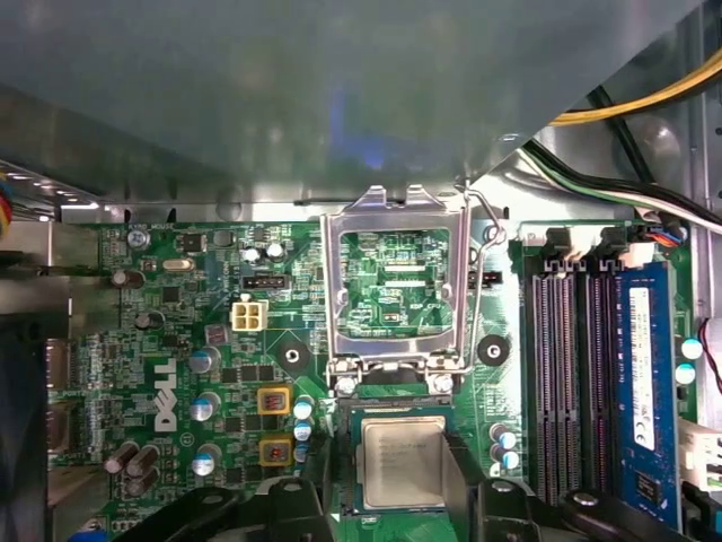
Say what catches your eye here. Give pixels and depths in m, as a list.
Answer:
- cpu (402,457): 0.158 m

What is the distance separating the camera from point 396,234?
16.8cm

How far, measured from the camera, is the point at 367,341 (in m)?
0.16

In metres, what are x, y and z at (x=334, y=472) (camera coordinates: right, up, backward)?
(-0.009, -0.064, -0.146)

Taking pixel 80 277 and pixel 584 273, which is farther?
pixel 584 273

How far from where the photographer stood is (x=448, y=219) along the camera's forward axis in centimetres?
14.4

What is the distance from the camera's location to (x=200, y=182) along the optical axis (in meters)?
0.14

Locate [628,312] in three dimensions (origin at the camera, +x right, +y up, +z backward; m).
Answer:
(0.095, -0.013, -0.157)

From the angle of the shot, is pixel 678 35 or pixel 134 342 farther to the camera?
pixel 678 35

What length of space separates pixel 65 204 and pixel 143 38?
136 mm

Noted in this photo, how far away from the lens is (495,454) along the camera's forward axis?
6.49 inches

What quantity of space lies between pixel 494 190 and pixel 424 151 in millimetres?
76

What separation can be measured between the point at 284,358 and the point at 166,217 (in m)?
0.07

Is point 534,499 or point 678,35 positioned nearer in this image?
point 534,499

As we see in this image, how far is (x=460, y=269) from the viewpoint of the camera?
0.15 m

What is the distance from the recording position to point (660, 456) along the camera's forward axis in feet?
0.47

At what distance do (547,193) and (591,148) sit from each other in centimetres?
2.9

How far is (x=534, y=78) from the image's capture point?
0.07m
